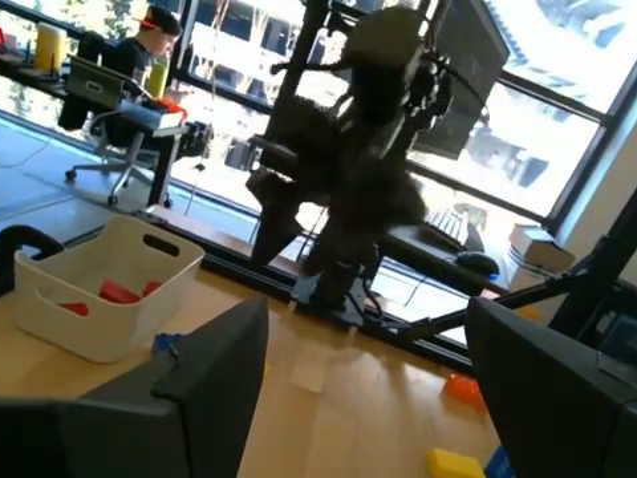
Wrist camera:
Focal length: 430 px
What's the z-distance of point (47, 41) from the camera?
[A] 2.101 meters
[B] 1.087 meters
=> A
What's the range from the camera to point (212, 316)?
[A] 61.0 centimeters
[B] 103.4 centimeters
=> A
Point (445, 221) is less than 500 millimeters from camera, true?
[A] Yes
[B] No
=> B
